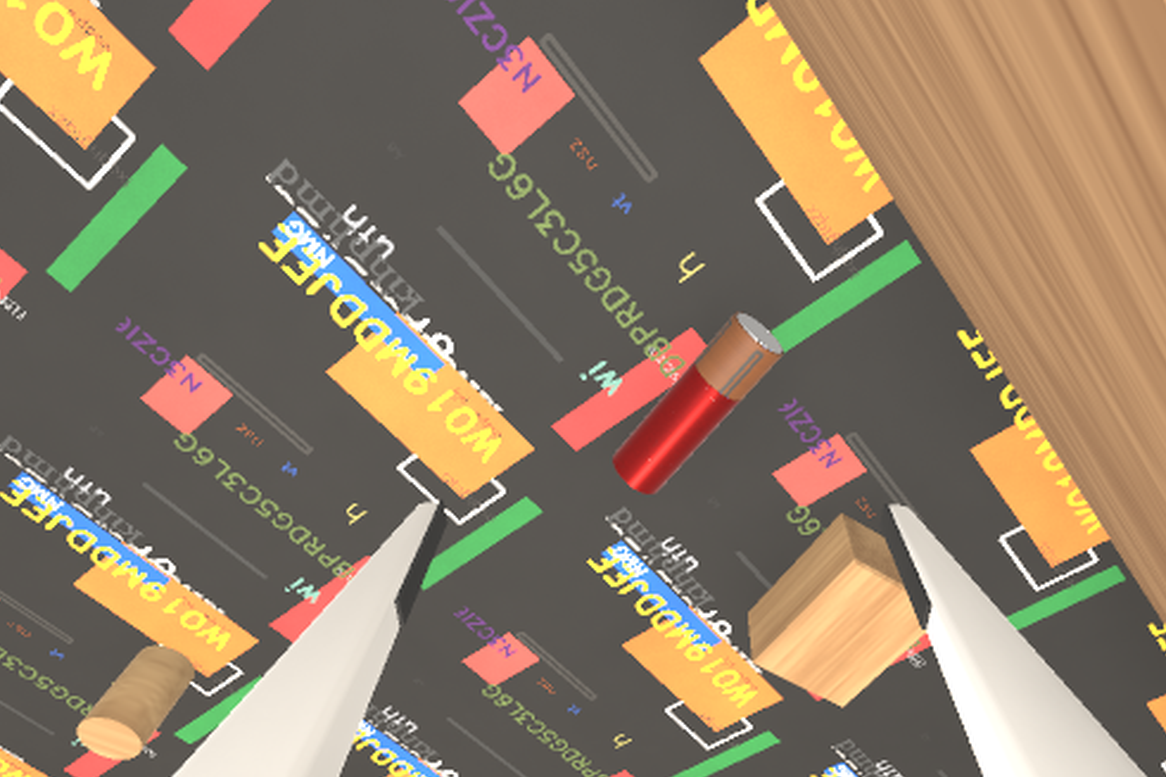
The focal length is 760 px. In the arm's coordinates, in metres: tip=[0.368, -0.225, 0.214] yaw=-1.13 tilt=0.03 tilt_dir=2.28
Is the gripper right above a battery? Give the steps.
Battery: pixel (696, 402)
Going straight down, the gripper lands at: (673, 310)
Gap right in the image ~ 0.009 m
Gap up in the image ~ -0.024 m
Image right, in the arm's axes = (cos(yaw), sin(yaw)) = (cos(-1.13), sin(-1.13)) = (0.427, -0.904)
Image up, in the arm's axes = (-sin(yaw), cos(yaw)) = (0.904, 0.427)
Move = gap right * image right + gap up * image up = 0.009 * (0.427, -0.904) + (-0.024) * (0.904, 0.427) = (-0.018, -0.018) m
New position = tip + move = (0.368, -0.225) + (-0.018, -0.018) = (0.350, -0.243) m
Length of the move = sqrt((-0.018)**2 + (-0.018)**2) = 0.025 m
Lined up (within 0.02 m)? 0.025 >= 0.02, so no
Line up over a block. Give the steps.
Block: pixel (834, 614)
Going straight down, the gripper lands at: (673, 310)
Gap right in the image ~ 0.062 m
Gap up in the image ~ -0.108 m
Image right, in the arm's axes = (cos(yaw), sin(yaw)) = (cos(-1.13), sin(-1.13)) = (0.427, -0.904)
Image up, in the arm's axes = (-sin(yaw), cos(yaw)) = (0.904, 0.427)
Move = gap right * image right + gap up * image up = 0.062 * (0.427, -0.904) + (-0.108) * (0.904, 0.427) = (-0.071, -0.102) m
New position = tip + move = (0.368, -0.225) + (-0.071, -0.102) = (0.297, -0.327) m
Length of the move = sqrt((-0.071)**2 + (-0.102)**2) = 0.124 m
Already lined up (within 0.02 m)? 0.124 >= 0.02, so no
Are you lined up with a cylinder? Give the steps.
Cylinder: pixel (136, 704)
Going straight down, the gripper lands at: (673, 310)
Gap right in the image ~ -0.222 m
Gap up in the image ~ -0.167 m
Image right, in the arm's axes = (cos(yaw), sin(yaw)) = (cos(-1.13), sin(-1.13)) = (0.427, -0.904)
Image up, in the arm's axes = (-sin(yaw), cos(yaw)) = (0.904, 0.427)
Move = gap right * image right + gap up * image up = -0.222 * (0.427, -0.904) + (-0.167) * (0.904, 0.427) = (-0.246, 0.129) m
New position = tip + move = (0.368, -0.225) + (-0.246, 0.129) = (0.122, -0.096) m
Length of the move = sqrt((-0.246)**2 + 0.129**2) = 0.278 m
Lined up (within 0.02 m)? 0.278 >= 0.02, so no
